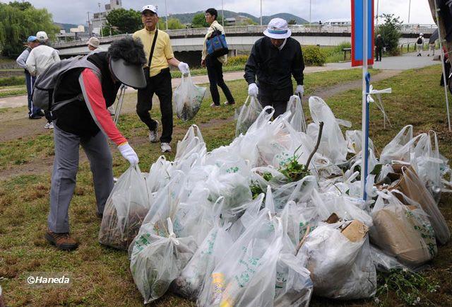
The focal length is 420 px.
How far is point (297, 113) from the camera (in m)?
3.908
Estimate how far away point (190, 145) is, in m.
3.533
